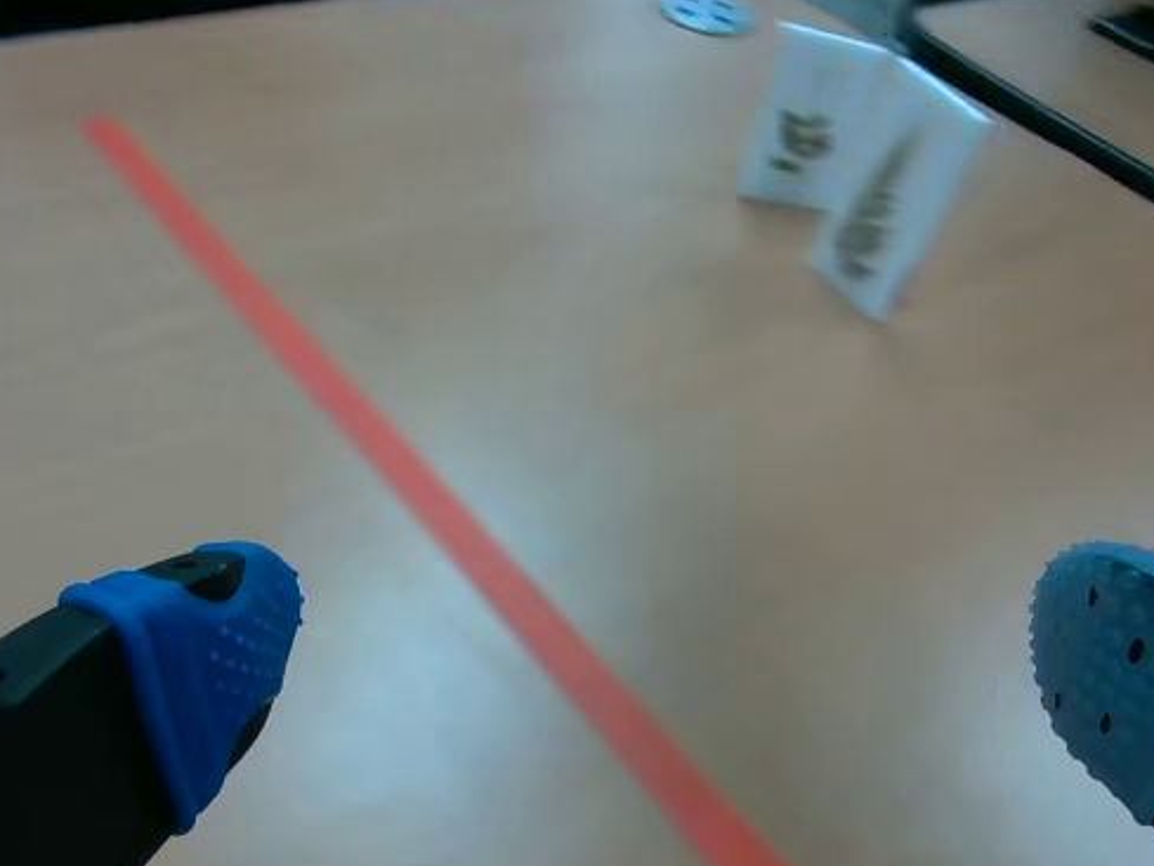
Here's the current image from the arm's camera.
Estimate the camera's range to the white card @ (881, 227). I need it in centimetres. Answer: ~43.4 centimetres
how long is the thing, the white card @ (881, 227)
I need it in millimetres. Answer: ~105 millimetres
